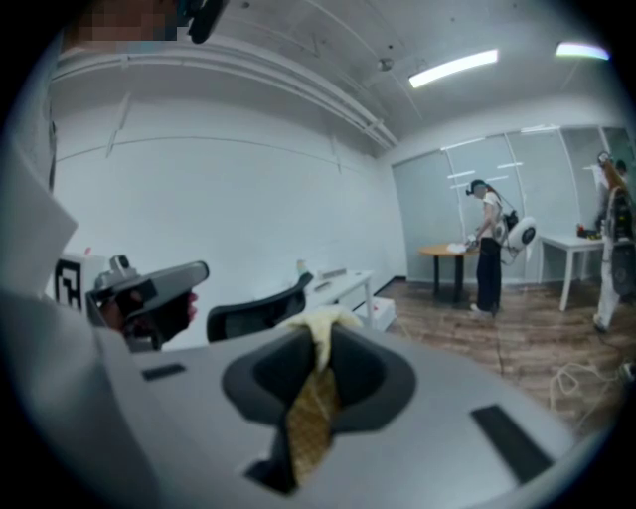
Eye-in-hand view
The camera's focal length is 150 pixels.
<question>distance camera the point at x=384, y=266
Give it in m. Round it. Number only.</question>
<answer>2.6</answer>
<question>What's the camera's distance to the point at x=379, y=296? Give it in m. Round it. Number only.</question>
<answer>2.4</answer>
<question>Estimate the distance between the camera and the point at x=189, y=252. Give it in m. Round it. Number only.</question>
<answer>0.9</answer>
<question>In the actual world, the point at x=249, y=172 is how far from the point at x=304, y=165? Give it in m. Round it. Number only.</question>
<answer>0.7</answer>
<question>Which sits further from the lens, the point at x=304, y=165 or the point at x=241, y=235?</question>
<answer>point at x=304, y=165</answer>
